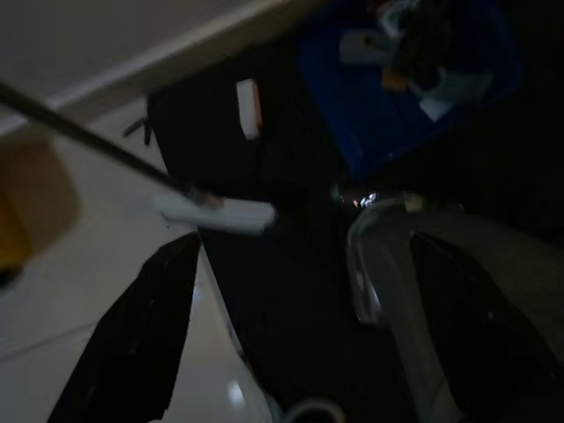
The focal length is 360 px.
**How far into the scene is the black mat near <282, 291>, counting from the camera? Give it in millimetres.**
Close to 614 millimetres.

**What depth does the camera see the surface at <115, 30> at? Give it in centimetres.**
It's 47.3 centimetres away.

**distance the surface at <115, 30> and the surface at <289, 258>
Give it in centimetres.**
My estimate is 42.0 centimetres.

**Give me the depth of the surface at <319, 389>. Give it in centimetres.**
Somewhere near 60.8 centimetres.

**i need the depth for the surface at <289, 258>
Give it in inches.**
About 24.2 inches from the camera.

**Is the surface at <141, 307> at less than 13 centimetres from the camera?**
yes

